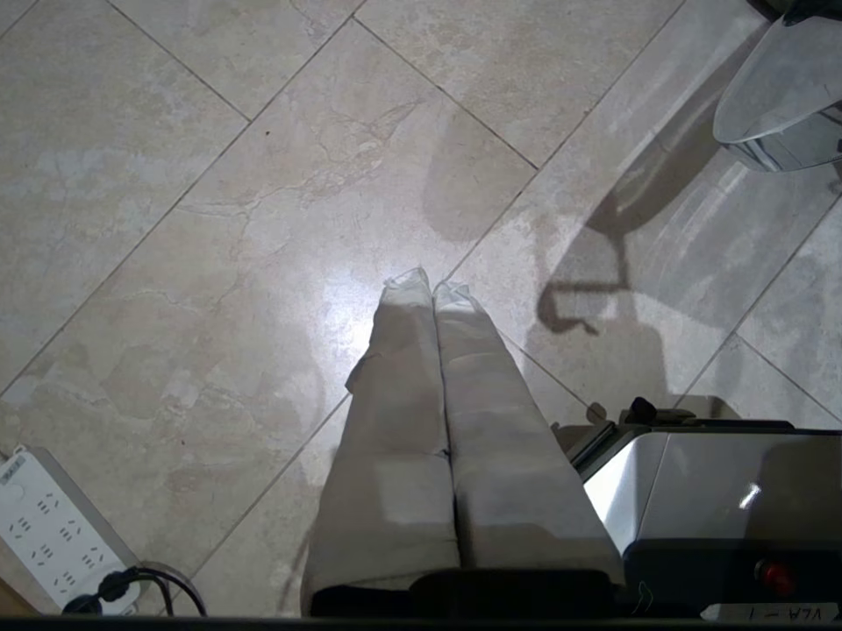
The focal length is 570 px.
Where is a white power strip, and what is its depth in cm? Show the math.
Location: (50, 529)
Edge pixels: (1, 465), (98, 584)
Size in the image = √((98 - 1)² + (584 - 465)²) = 154 px
Actual size ≈ 19.1 cm
Distance = focal length × actual size / size in the image = 570 × 19.1 / 154 = 70.7 cm
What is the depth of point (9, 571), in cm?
70.9
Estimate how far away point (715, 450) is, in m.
0.485
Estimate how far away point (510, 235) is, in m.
0.757
